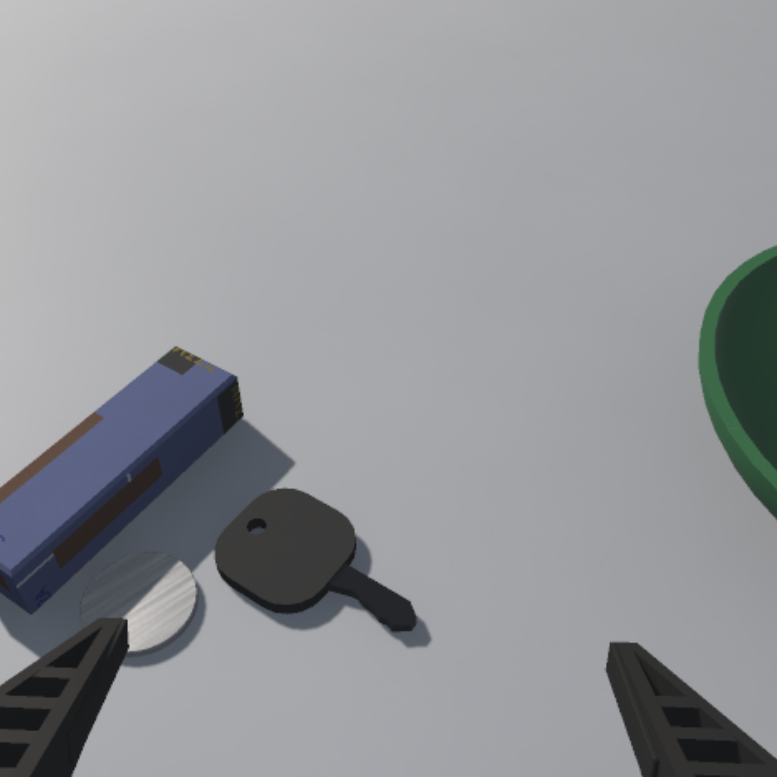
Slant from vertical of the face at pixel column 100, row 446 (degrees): 90 deg
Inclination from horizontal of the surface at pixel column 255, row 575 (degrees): 0 deg
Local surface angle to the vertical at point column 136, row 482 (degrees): 0 deg
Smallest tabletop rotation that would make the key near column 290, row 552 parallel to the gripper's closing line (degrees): 32 deg
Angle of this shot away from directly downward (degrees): 45 deg
